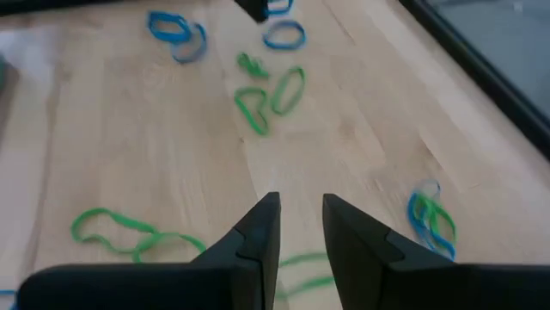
Q1. What's the depth to the surface at column 33, row 117 in cm?
A1. 29.9 cm

Q2. What's the depth to the surface at column 534, row 52 in cm?
A2. 38.7 cm

Q3. What's the depth to the surface at column 344, row 32 in cm?
A3. 39.4 cm

